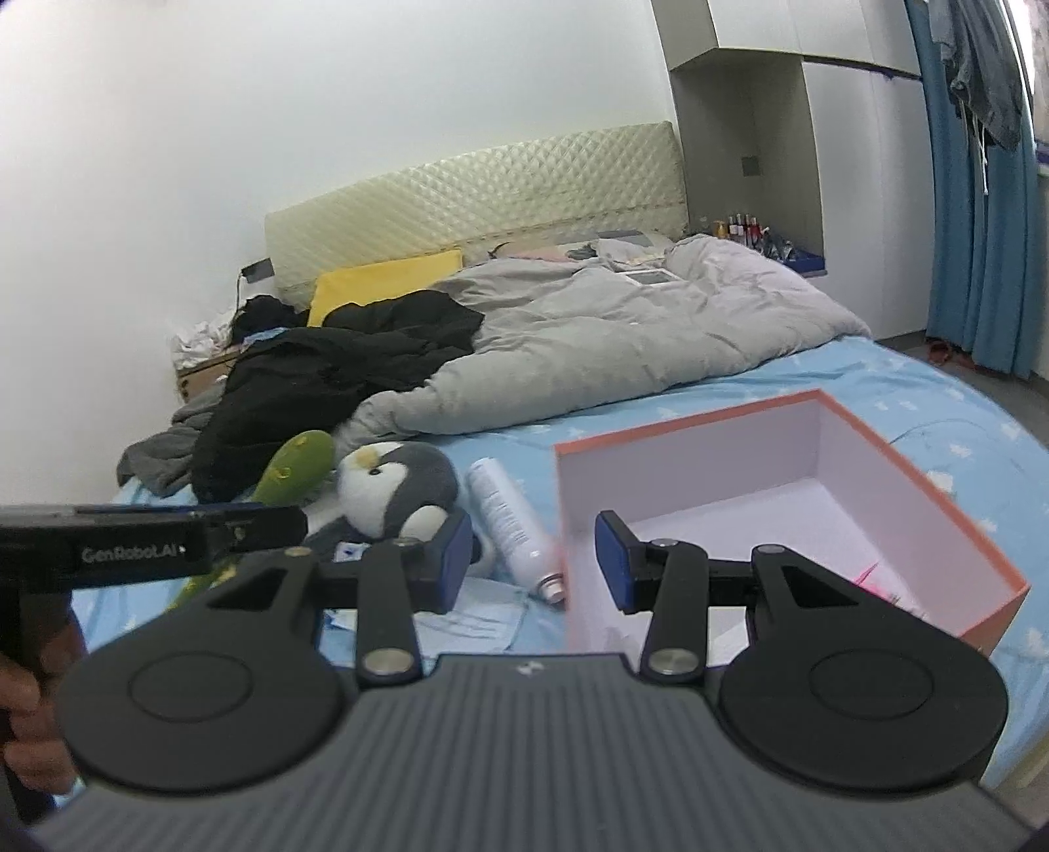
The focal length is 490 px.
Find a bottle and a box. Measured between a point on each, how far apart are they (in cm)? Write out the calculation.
Bottle: at (526, 545), depth: about 45.8 cm
Box: at (792, 471), depth: about 50.3 cm
Offset across the image: about 31.1 cm
Depth offset = 50.3 - 45.8 = 4.5 cm
Total distance = sqrt(offset across the image^2 + depth offset^2) = sqrt(31.1^2 + 4.5^2) = 31.4 cm
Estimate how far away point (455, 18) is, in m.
1.56
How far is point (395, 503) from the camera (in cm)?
51.5
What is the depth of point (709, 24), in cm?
119.8
